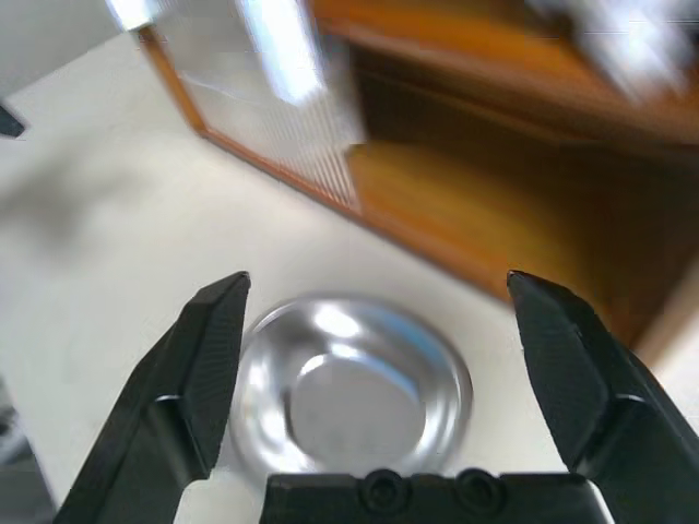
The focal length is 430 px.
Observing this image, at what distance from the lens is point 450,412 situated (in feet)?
0.78

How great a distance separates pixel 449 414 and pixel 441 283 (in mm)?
86

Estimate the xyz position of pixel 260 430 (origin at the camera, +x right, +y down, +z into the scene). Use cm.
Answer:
(-5.1, 10.2, 26.0)

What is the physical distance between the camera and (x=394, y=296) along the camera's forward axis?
0.29 metres

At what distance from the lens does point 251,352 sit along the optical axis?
28.9 centimetres

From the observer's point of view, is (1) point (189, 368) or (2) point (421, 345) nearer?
(1) point (189, 368)

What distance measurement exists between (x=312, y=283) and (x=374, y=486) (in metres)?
0.25

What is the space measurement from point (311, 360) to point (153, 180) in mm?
274

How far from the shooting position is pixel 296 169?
0.34 m

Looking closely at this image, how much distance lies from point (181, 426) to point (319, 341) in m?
0.21

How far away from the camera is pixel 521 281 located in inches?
4.05

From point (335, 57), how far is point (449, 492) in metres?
0.22

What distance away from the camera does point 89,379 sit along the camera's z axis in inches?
12.09

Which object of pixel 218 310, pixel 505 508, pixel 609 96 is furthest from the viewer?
pixel 609 96

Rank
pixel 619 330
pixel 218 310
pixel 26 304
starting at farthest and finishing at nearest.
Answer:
1. pixel 26 304
2. pixel 619 330
3. pixel 218 310

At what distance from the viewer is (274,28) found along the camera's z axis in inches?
8.99

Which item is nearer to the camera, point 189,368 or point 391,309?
point 189,368

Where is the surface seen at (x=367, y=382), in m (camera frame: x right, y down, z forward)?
(0.014, 0.073, 0.260)

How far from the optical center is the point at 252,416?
0.873 feet

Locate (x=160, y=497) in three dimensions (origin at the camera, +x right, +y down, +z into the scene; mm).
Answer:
(-29, 37, 68)

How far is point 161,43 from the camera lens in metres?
0.35

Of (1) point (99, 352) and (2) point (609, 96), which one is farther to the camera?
(1) point (99, 352)

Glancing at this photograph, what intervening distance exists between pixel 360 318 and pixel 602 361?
21.6 cm
